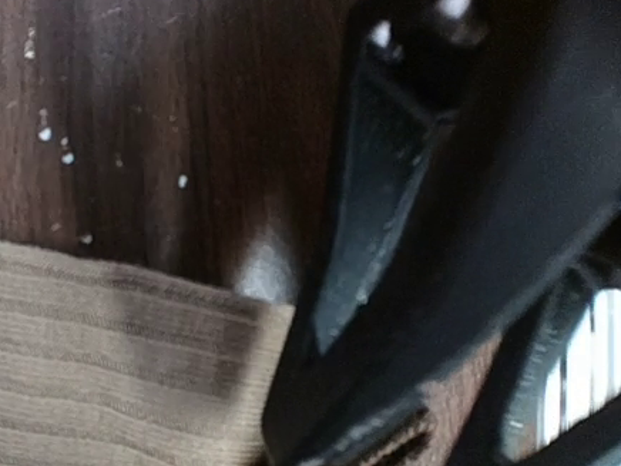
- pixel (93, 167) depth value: 80mm
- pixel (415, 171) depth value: 82mm
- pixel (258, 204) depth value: 98mm
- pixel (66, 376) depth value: 73mm
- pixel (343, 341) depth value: 60mm
